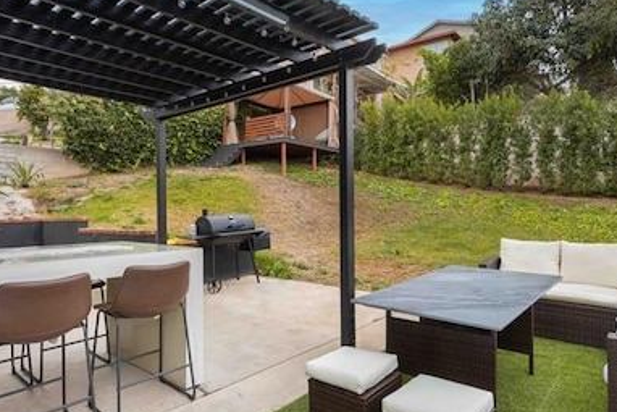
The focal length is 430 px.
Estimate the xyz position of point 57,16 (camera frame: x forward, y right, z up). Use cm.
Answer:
(340, -193, 147)

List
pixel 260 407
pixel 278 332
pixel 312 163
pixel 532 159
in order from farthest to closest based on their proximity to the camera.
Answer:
pixel 312 163, pixel 532 159, pixel 278 332, pixel 260 407

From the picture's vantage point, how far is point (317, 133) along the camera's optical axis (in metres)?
15.9

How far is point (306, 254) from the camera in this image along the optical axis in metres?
8.66

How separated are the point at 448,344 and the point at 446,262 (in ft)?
15.5

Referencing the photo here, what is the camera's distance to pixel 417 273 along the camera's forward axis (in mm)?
6931

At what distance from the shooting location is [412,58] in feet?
68.4

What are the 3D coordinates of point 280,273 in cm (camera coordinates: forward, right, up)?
(748, -46, -116)

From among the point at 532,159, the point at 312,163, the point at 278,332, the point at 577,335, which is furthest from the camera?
the point at 312,163

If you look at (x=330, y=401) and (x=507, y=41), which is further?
(x=507, y=41)

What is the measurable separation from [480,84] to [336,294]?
1133cm

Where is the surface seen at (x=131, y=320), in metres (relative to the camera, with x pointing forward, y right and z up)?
(3.86, -1.53, -1.00)

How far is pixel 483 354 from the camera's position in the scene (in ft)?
9.06

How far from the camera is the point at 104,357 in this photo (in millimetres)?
3962

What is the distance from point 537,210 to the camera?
342 inches

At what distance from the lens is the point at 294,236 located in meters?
9.68

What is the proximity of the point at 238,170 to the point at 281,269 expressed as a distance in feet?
21.7

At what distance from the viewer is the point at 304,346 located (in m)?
4.09

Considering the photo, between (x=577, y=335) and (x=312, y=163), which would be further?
(x=312, y=163)

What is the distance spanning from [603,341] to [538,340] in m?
0.52

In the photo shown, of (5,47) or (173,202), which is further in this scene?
(173,202)

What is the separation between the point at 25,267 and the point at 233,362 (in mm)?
1824

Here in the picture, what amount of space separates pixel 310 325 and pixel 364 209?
624 centimetres
